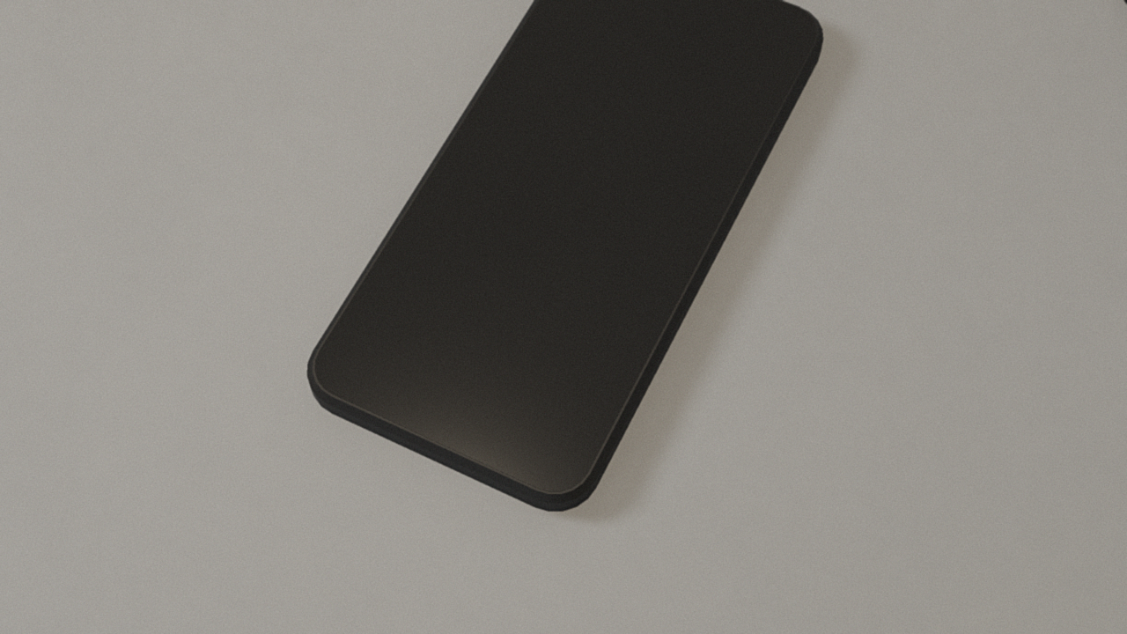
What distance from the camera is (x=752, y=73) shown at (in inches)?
15.42

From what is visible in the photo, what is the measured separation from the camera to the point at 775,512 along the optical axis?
1.141 ft

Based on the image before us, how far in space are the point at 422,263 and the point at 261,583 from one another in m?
0.080

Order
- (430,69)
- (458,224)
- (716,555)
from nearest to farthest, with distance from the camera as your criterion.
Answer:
(716,555), (458,224), (430,69)

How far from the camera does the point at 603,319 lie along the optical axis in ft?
1.186

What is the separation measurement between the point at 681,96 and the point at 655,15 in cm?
2.5

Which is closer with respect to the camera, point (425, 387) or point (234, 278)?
point (425, 387)

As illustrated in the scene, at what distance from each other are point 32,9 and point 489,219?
0.457 feet

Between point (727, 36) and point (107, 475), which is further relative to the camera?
point (727, 36)

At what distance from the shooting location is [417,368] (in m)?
0.357

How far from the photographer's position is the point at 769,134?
38.4 centimetres

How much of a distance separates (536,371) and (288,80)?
0.350 ft

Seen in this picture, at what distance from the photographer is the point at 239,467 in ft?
1.166

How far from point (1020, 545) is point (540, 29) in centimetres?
16.8

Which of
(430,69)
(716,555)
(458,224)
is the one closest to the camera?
(716,555)

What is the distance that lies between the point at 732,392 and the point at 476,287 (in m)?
0.062

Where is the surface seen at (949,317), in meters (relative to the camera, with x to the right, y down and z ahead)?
(0.088, 0.000, 0.369)

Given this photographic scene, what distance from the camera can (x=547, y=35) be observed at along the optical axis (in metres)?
0.398

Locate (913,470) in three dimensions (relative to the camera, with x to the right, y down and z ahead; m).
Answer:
(0.076, 0.034, 0.352)

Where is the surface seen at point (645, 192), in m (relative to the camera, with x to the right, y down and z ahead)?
(0.019, -0.029, 0.377)

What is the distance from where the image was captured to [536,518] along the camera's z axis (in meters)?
0.348

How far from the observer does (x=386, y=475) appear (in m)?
0.354
